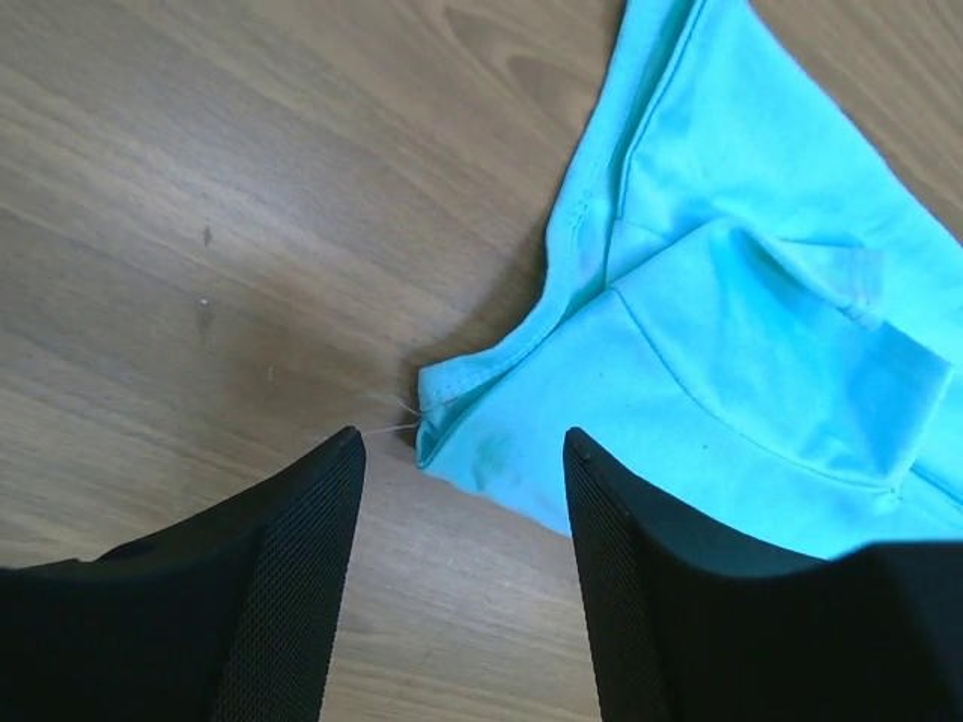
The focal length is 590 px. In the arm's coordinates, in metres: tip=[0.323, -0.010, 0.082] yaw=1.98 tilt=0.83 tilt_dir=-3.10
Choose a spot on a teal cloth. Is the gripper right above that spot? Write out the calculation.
Teal cloth: at (747, 316)
Spot straight below the gripper: (396, 399)
Offset right in the picture ≈ 0.146 m
Offset up in the picture ≈ 0.029 m
Picture right, in the arm's axes = (cos(yaw), sin(yaw)) = (cos(1.98), sin(1.98)) = (-0.398, 0.917)
Picture up, in the arm's axes = (-sin(yaw), cos(yaw)) = (-0.917, -0.398)
Move = offset right × picture right + offset up × picture up = 0.146 × (-0.398, 0.917) + 0.029 × (-0.917, -0.398) = (-0.085, 0.122) m
Goal = tip + move = (0.323, -0.010) + (-0.085, 0.122) = (0.238, 0.112) m
Distance to move = √((-0.085)² + 0.122²) = 0.149 m
Lined up (within 0.02 m)? 0.149 ≥ 0.02, so no
